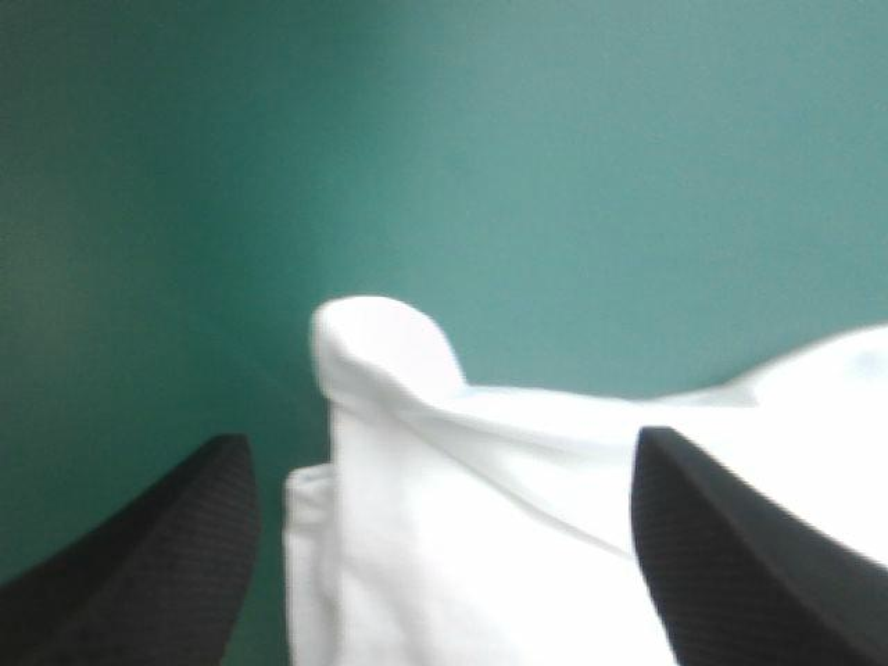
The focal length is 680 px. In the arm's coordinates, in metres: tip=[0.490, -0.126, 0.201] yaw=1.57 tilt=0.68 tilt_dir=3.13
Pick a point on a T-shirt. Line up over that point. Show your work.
T-shirt: pixel (387, 346)
Going straight down, the gripper lands at: (442, 501)
Gap right in the image ≈ -0.018 m
Gap up in the image ≈ 0.055 m
Image right, in the arm's axes = (cos(yaw), sin(yaw)) = (cos(1.57), sin(1.57)) = (0.001, 1.000)
Image up, in the arm's axes = (-sin(yaw), cos(yaw)) = (-1.000, 0.001)
Move = gap right * image right + gap up * image up = -0.018 * (0.001, 1.000) + 0.055 * (-1.000, 0.001) = (-0.055, -0.018) m
Goal = tip + move = (0.490, -0.126) + (-0.055, -0.018) = (0.435, -0.144) m
Length of the move = sqrt((-0.055)^2 + (-0.018)^2) = 0.058 m
Lined up before the move (within 0.02 m)? 0.058 >= 0.02, so no
